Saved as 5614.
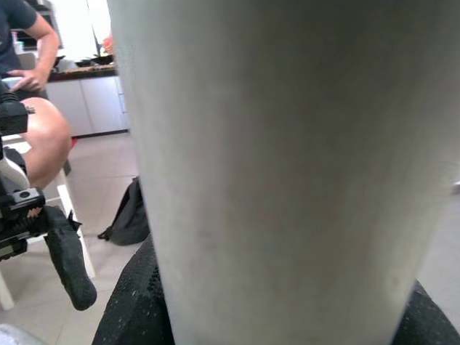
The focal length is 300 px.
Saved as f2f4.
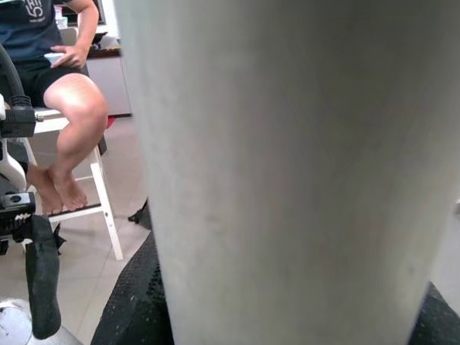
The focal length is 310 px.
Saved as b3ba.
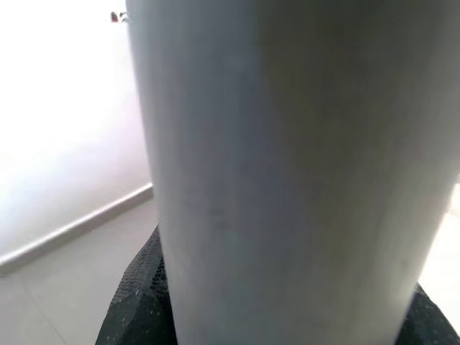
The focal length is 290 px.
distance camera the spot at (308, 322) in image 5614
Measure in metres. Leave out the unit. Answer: 0.062
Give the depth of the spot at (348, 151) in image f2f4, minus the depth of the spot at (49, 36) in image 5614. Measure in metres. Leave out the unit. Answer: -1.067
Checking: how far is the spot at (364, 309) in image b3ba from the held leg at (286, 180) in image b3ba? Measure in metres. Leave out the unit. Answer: 0.039
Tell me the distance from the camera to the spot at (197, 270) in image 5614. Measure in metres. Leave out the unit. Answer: 0.060
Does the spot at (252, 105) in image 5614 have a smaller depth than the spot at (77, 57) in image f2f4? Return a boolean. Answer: true
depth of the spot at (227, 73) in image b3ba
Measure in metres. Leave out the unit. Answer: 0.042
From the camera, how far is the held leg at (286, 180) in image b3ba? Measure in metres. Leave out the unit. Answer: 0.047
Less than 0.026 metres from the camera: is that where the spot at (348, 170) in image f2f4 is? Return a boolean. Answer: false
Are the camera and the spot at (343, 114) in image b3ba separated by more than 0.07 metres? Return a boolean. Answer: false
